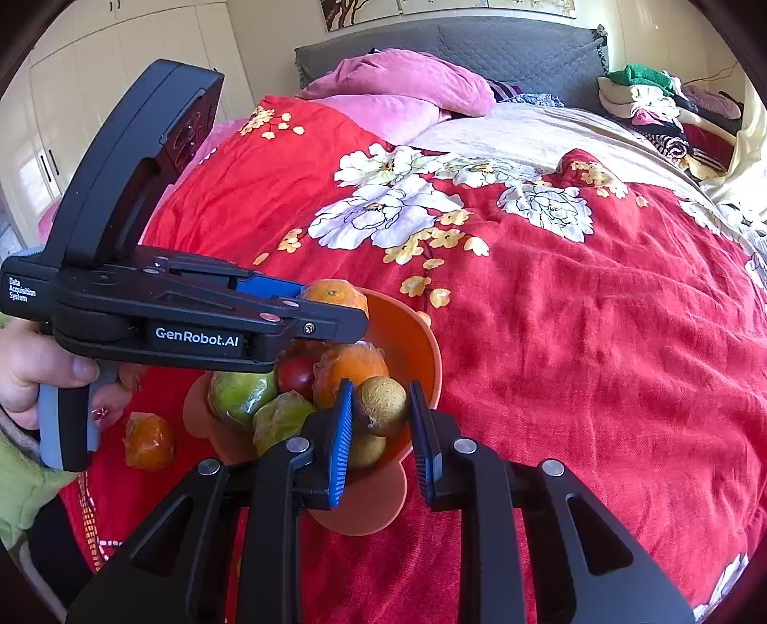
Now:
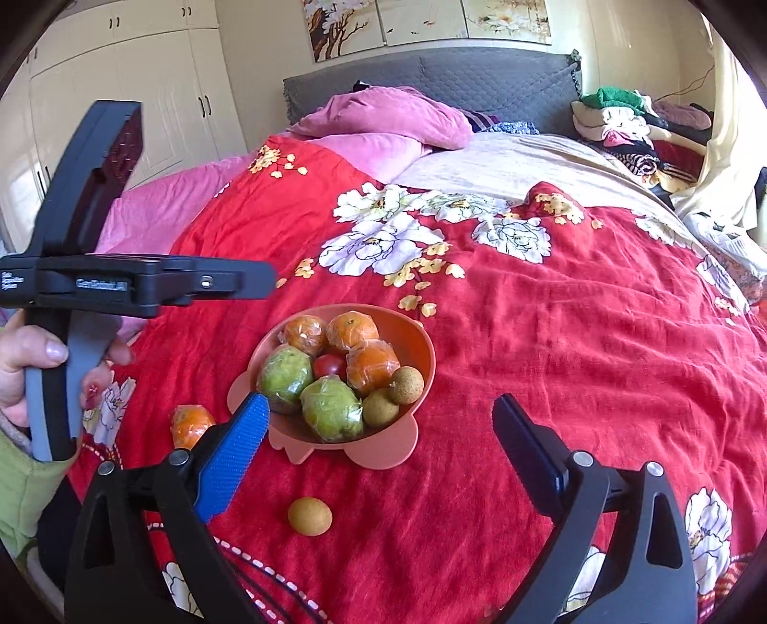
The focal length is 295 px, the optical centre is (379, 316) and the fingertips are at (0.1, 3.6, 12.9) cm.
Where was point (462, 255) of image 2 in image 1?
[485, 226]
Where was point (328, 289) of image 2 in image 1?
[314, 265]
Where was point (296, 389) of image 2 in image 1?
[251, 407]
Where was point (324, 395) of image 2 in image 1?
[277, 426]
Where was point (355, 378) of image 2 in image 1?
[324, 399]
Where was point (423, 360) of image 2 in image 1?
[425, 372]
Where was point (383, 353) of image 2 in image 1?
[365, 364]
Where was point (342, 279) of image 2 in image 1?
[333, 253]
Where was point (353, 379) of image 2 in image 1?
[321, 401]
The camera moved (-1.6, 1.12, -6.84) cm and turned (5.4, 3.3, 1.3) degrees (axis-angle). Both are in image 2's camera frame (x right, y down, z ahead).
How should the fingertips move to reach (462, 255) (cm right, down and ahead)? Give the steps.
Same point in image 1: (485, 226)
Lens distortion: small
Corrected for the turn = (485, 226) rotated by (-5.4, -3.3, -1.3) degrees = (462, 255)
Shift in x = 462 - 462 = 0 px, too small to triangulate
Estimated depth ≈ 30.3 cm
Right of the camera ≈ 8.9 cm
Down from the camera ≈ -6.5 cm
From the fingertips = (right, down, depth) - fingertips = (8.9, -6.5, 30.3) - (0.1, 3.6, 12.9) = (8.8, -10.1, 17.4) cm
Is that point where the fingertips would close? no
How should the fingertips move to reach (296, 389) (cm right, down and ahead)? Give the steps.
Same point in image 1: (251, 407)
Lens distortion: too large to triangulate
Estimated depth ≈ 20.4 cm
Right of the camera ≈ -6.0 cm
Down from the camera ≈ 5.2 cm
From the fingertips = (right, down, depth) - fingertips = (-6.0, 5.2, 20.4) - (0.1, 3.6, 12.9) = (-6.1, 1.6, 7.5) cm
Is that point where the fingertips would close? no
